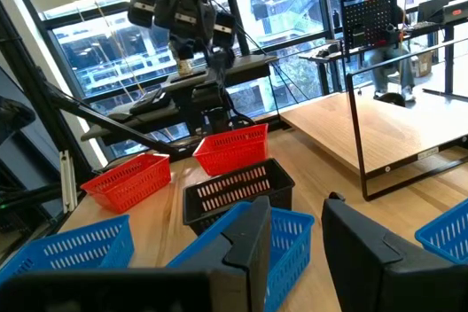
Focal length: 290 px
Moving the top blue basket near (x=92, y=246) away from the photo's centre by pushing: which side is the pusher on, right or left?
right

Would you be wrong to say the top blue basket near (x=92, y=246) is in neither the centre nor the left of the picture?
yes

